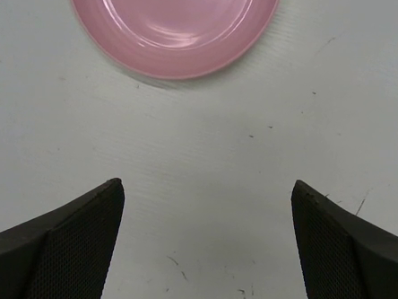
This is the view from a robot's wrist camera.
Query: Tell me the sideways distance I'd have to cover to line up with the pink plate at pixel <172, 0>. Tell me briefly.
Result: For the pink plate at pixel <172, 0>: 1.7 in left.
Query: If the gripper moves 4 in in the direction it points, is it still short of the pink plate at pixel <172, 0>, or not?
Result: yes
